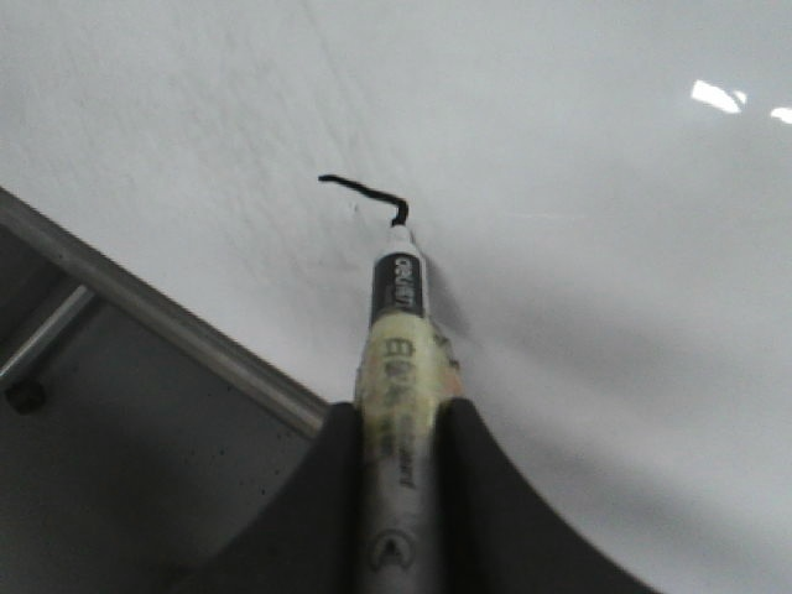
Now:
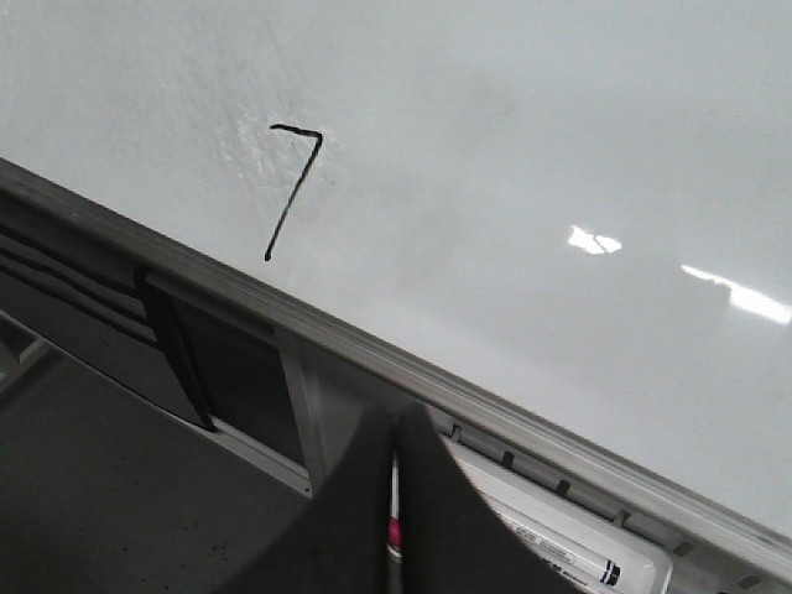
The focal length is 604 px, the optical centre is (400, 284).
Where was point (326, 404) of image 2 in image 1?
hidden
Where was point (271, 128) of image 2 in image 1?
[321, 180]
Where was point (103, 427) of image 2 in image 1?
hidden
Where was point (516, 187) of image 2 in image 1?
out of view
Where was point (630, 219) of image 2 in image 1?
out of view
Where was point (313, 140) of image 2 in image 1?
[392, 210]
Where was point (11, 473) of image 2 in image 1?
[106, 374]
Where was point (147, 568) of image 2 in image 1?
[239, 474]
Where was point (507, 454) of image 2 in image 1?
hidden
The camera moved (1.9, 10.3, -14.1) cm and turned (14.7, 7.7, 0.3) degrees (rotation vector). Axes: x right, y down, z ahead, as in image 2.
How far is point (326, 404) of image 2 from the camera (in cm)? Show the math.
In image 1: hidden, so can't triangulate
Depth by eye ~ 51.1 cm
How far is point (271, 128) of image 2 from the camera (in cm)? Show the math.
In image 1: (321, 180)
Lens distortion: small
Corrected for the turn = (321, 180) rotated by (-14.7, -7.7, -0.3) degrees = (237, 336)
Shift in y = 336 - 128 = 208 px
Pixels from centre = 336 - 284 = 52 px
Depth = (focal length * move down - pixels from centre * move ahead) / shift = (604 * 10.3 - 52 * (-14.1)) / 208 = (6221.2 - (-733.2)) / 208 = 6954.4 / 208 = 33.4 cm
